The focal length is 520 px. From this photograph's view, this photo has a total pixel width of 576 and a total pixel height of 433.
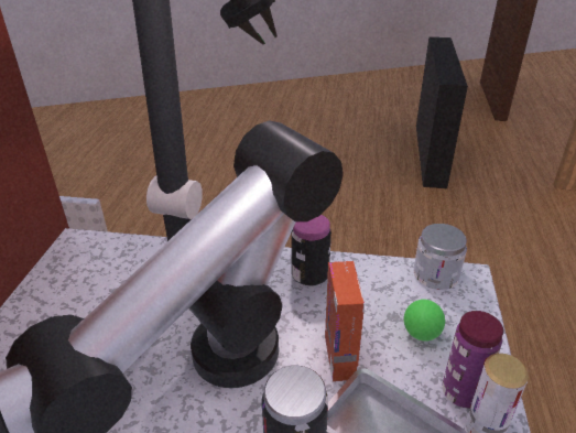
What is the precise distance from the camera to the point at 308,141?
0.689 m

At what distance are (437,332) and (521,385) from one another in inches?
7.78

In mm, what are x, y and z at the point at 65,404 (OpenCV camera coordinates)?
(-235, 199, 567)

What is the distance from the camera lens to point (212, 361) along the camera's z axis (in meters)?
0.787

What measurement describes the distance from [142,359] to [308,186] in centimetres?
40.0

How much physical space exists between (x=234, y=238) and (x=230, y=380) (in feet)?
0.804

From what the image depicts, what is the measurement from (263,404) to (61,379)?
22.1cm

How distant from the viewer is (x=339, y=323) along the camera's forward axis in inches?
28.31

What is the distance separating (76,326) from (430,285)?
59.8cm

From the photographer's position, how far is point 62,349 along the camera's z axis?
600 mm

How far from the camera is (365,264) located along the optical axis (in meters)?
1.008

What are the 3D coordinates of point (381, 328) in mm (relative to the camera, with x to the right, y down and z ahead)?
(158, 189, 878)

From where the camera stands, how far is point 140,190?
8.860 feet

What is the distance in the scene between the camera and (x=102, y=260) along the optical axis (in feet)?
3.374

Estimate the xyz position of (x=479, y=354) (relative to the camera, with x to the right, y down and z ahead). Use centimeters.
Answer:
(25.2, 18.1, 67.9)

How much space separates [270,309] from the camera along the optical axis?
749 millimetres

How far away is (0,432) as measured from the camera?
0.570 meters
